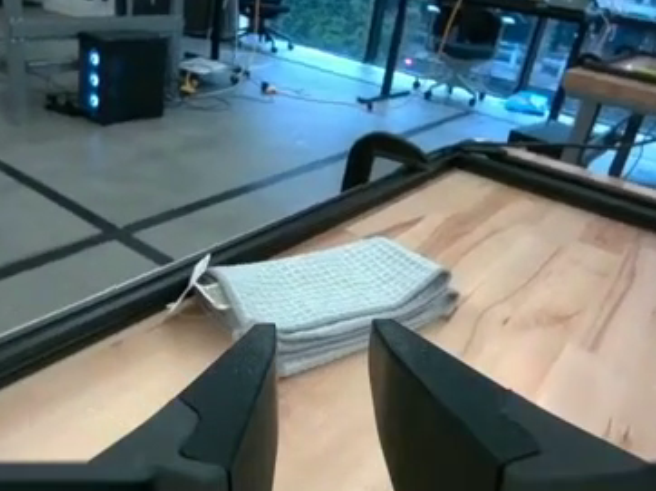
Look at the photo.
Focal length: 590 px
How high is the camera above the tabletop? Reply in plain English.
The camera is at 24.5 cm.
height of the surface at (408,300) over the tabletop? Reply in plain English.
Its height is 2.0 cm.
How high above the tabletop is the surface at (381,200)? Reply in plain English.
It's 0.0 cm up.
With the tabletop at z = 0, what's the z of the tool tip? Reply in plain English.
The drop is 17.7 cm.
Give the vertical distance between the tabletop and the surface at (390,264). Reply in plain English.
It's 2.4 cm up.
